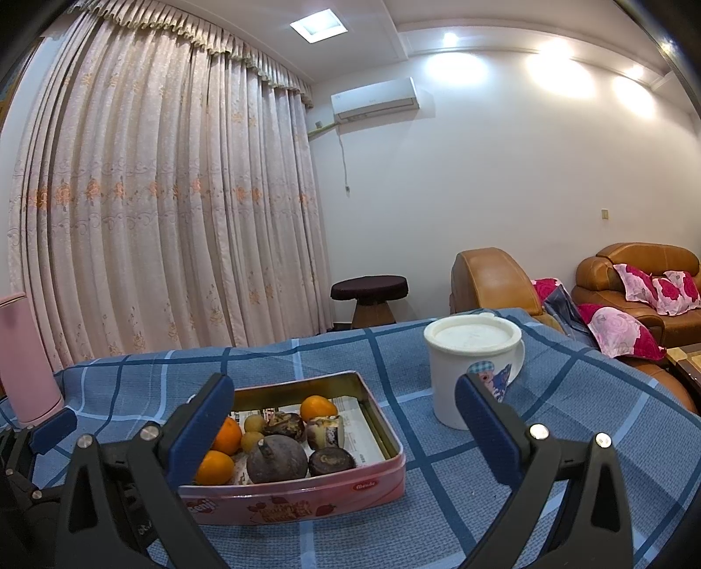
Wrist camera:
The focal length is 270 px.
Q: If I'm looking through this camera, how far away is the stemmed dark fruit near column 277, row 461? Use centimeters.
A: The depth of the stemmed dark fruit near column 277, row 461 is 16.6 cm.
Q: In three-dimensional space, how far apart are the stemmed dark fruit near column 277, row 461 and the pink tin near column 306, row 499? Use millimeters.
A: distance from the stemmed dark fruit near column 277, row 461 to the pink tin near column 306, row 499 is roughly 36 mm
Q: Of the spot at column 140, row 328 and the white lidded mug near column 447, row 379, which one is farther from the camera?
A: For the white lidded mug near column 447, row 379 versus the spot at column 140, row 328, the deeper object is the spot at column 140, row 328.
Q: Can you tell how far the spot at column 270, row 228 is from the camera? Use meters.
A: The spot at column 270, row 228 has a depth from the camera of 1.916 m.
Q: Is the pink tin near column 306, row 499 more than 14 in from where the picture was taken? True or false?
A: False
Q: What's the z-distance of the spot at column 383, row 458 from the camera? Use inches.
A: Relative to the camera, the spot at column 383, row 458 sits at a depth of 8.1 in.
